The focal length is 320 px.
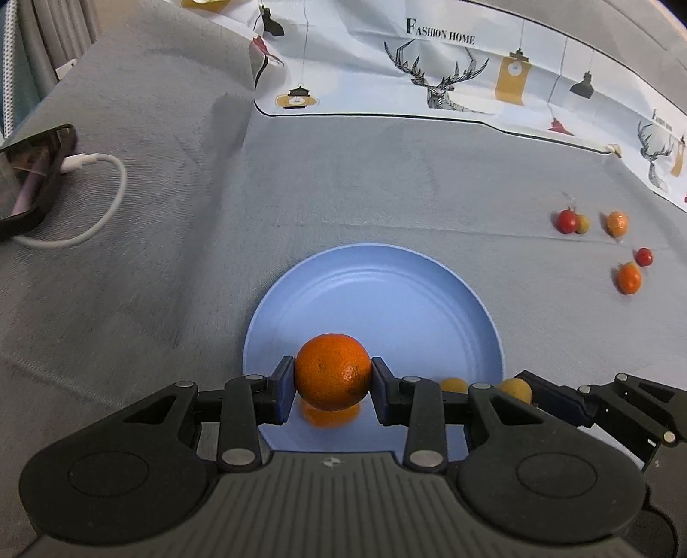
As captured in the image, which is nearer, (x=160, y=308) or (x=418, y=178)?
(x=160, y=308)

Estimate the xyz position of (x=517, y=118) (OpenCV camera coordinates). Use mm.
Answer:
(323, -297, 440)

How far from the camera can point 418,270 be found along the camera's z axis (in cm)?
26.5

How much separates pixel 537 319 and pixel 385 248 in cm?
17.4

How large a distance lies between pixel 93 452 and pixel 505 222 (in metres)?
0.395

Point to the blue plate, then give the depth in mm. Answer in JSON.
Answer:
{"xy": [387, 292], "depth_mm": 264}

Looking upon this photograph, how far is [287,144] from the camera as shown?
0.362m

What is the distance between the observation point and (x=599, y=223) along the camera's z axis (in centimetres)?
35.0

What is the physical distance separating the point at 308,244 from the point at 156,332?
157 mm

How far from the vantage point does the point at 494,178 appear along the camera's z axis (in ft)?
1.197

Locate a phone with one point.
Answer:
[30, 176]

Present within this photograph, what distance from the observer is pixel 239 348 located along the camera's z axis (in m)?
0.231

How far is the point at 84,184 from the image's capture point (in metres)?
0.133

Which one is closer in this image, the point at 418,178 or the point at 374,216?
the point at 374,216

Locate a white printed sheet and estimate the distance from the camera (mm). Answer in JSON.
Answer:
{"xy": [451, 77], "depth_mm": 449}

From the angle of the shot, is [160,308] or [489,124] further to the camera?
[489,124]

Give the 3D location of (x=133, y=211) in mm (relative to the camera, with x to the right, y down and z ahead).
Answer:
(-130, -48, 172)

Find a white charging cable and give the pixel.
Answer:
(123, 183)

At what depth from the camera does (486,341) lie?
0.237 m

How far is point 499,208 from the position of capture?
340 millimetres

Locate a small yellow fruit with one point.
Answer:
(454, 385)
